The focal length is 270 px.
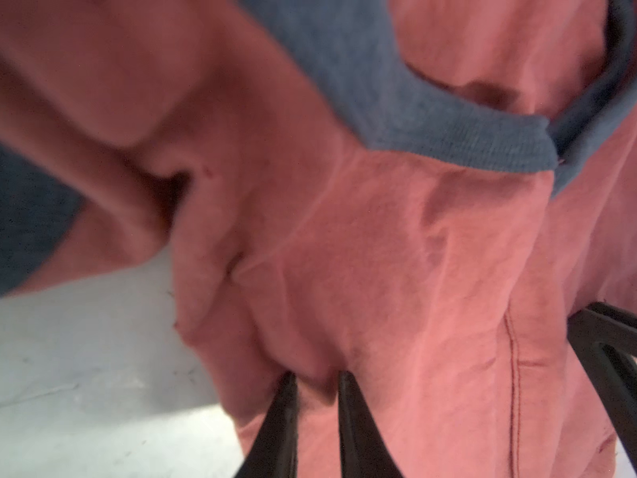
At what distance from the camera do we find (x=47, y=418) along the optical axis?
72mm

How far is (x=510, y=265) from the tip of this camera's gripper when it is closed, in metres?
0.081

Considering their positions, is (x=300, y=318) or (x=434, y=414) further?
(x=434, y=414)

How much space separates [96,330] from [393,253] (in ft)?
0.282

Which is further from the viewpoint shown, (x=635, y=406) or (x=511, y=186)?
(x=635, y=406)

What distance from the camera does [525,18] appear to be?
0.240 feet

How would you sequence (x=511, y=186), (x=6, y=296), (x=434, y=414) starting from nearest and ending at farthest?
(x=6, y=296) → (x=511, y=186) → (x=434, y=414)

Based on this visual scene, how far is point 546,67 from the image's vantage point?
0.088 m

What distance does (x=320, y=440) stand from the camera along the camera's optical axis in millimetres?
102

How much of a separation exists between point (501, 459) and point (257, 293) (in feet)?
0.551

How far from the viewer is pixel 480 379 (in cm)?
12.1

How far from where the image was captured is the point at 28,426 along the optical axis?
0.071 metres

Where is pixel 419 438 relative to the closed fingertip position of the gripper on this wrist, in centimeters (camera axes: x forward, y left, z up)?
(2.5, -4.4, -3.5)

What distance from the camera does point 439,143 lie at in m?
0.076

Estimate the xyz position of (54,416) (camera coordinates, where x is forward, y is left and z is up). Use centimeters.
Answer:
(7.2, 7.0, -4.4)

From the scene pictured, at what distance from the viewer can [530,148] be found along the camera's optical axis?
0.081 meters

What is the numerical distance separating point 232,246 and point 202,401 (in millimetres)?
50

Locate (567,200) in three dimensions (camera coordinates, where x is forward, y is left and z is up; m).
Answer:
(0.108, -0.102, 0.015)

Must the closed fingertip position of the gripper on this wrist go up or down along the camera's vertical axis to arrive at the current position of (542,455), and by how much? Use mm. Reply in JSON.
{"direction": "down", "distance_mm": 62}

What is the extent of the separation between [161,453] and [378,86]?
0.387 ft

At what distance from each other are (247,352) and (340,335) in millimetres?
30

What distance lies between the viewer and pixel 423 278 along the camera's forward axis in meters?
0.091

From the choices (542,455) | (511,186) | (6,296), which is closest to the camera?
(6,296)

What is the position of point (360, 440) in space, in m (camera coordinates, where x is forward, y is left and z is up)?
(0.065, -0.010, -0.046)

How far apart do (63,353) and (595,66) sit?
18.8 cm

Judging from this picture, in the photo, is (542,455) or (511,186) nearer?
(511,186)

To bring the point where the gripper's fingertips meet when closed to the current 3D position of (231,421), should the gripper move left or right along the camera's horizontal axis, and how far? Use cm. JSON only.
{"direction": "left", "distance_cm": 3.1}
